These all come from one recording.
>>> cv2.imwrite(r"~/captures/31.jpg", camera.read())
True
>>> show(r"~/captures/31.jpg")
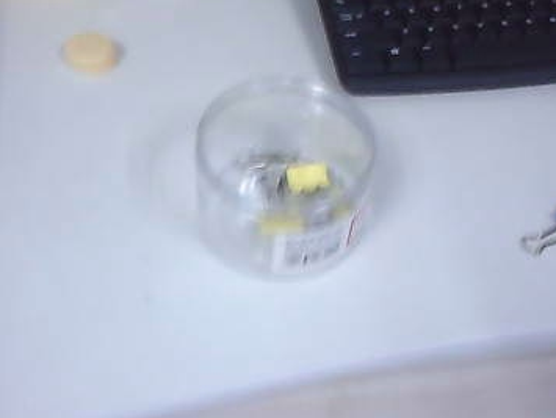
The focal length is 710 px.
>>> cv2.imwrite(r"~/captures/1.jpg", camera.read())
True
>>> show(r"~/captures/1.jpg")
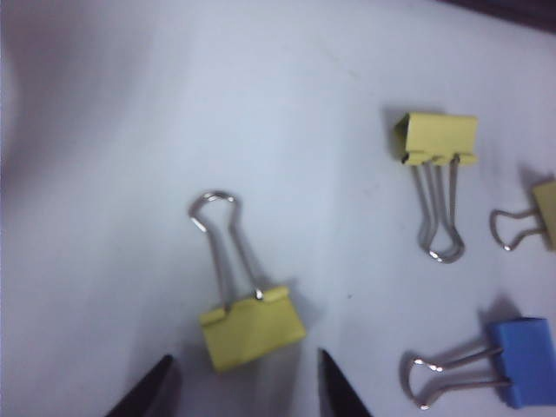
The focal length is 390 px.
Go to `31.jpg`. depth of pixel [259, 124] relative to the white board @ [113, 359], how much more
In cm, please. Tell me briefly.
Around 6.1 cm deeper.

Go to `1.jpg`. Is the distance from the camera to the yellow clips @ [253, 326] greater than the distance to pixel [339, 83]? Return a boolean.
False

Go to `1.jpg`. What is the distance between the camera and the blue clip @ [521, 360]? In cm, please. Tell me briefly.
It's roughly 11.5 cm from the lens.

